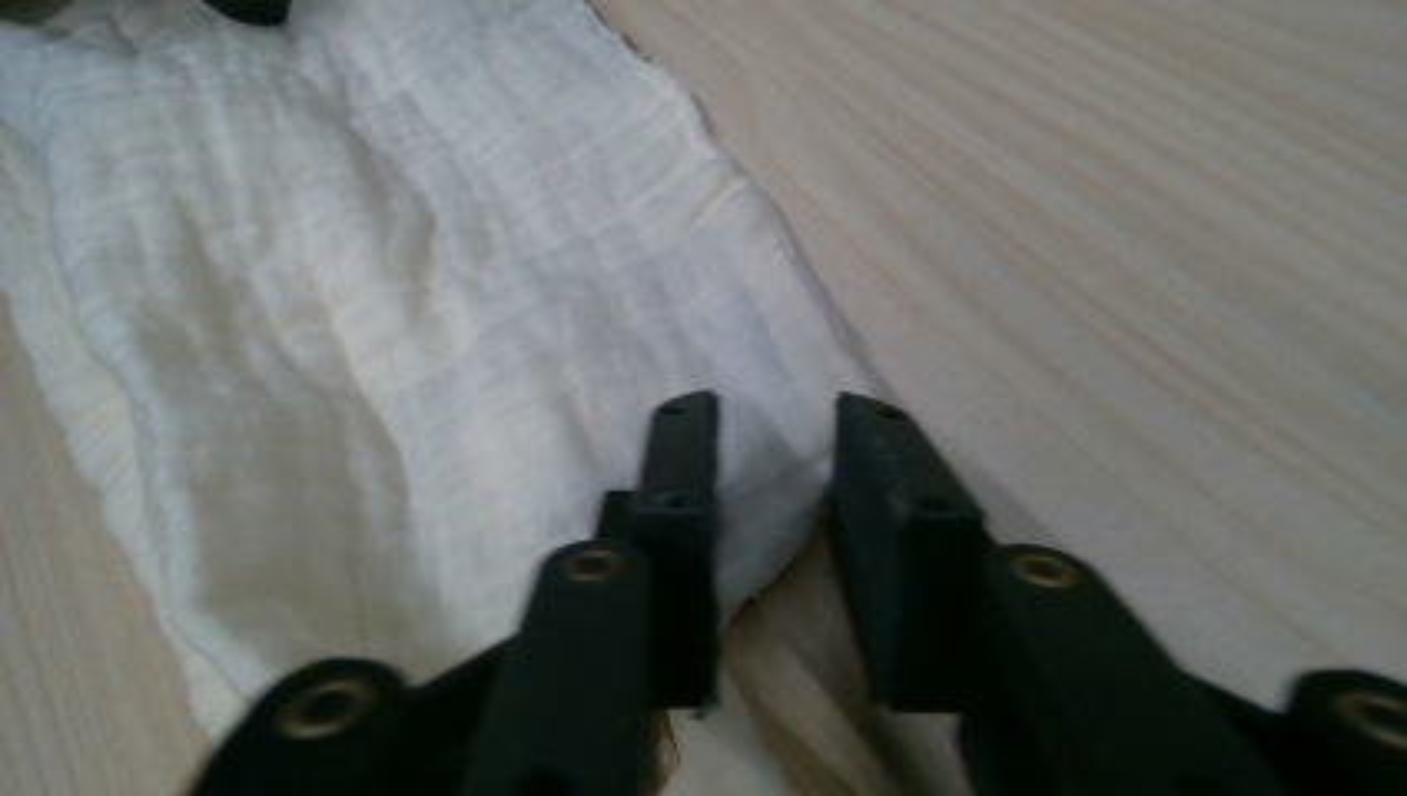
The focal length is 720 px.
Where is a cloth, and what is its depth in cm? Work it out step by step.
Pixel: (416, 283)
Edges: (45, 392), (782, 221)
Size in pixels = √((782 − 45)² + (392 − 221)²) = 757 px
Physical size ≈ 15.6 cm
Depth = focal length × physical size / size in pixels = 720 × 15.6 / 757 = 14.8 cm
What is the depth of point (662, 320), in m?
0.127
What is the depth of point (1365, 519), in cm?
10.6
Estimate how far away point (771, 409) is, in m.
0.110
